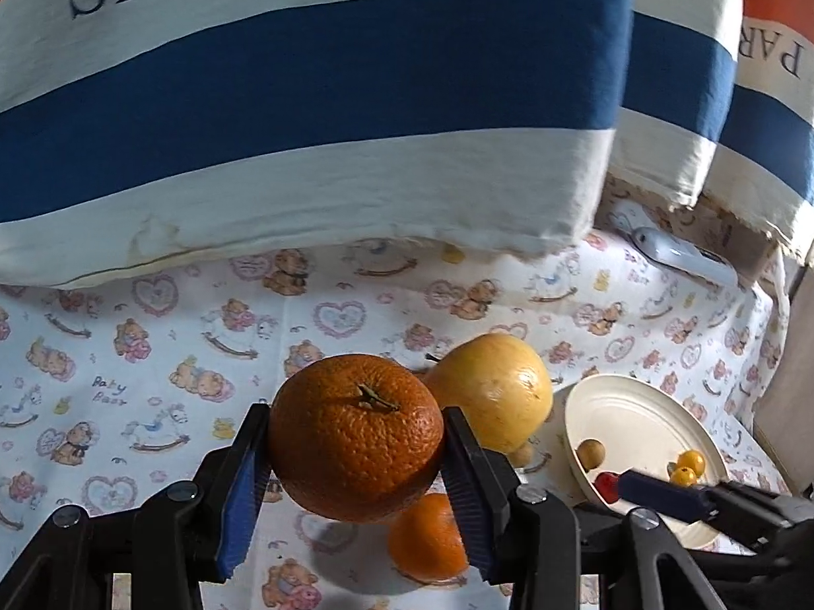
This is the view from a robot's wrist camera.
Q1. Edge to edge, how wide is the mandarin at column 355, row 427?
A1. About 0.046 metres.

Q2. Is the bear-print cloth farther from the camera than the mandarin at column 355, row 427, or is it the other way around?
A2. The bear-print cloth.

